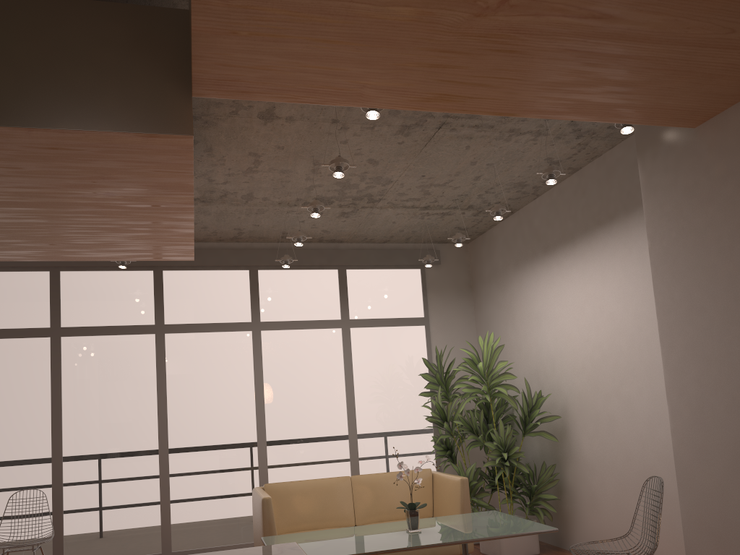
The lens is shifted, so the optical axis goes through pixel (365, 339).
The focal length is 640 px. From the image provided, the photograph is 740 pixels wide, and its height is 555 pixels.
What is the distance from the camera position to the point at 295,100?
2809mm

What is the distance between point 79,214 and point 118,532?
158 inches

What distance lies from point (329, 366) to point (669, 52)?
5.12m

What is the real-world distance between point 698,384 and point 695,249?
727mm

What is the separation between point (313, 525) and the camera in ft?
18.7

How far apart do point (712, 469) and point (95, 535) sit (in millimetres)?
5607

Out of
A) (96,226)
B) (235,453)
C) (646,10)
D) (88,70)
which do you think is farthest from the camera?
(235,453)

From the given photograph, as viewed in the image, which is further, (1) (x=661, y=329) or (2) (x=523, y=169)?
(2) (x=523, y=169)

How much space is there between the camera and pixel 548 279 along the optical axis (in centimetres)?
615

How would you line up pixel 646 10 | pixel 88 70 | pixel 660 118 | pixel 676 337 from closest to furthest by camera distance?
pixel 646 10, pixel 88 70, pixel 660 118, pixel 676 337

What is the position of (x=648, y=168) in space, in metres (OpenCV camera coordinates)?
(1.66, -1.01, 3.75)

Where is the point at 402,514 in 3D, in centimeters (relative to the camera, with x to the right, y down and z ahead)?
(35, 162, 591)

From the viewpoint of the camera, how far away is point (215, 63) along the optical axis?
2.48 meters

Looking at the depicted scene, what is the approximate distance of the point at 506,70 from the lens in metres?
2.68

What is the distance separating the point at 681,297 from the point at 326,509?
3529 millimetres

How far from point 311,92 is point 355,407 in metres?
4.85

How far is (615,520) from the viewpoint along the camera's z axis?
5296mm

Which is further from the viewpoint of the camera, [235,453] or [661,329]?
[235,453]

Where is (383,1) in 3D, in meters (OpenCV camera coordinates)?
(0.06, -1.15, 2.18)

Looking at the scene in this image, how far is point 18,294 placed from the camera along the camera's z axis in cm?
650

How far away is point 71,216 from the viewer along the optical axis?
3602 millimetres

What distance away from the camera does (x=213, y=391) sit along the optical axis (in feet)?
22.5

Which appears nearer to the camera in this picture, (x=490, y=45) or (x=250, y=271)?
(x=490, y=45)
